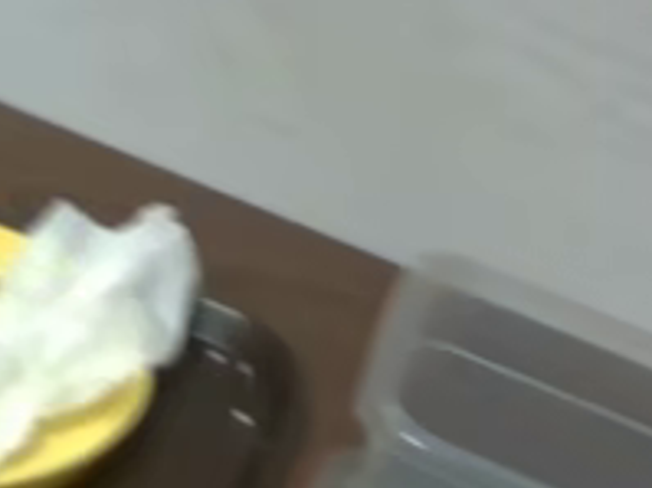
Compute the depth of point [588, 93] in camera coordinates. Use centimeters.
57.8 centimeters

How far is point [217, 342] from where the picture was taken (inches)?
18.6 inches

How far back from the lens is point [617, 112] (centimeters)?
57.8 centimeters

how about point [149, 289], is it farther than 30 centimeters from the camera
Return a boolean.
true

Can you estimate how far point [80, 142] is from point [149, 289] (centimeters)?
22.5 centimeters

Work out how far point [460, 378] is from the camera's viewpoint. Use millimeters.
381 millimeters

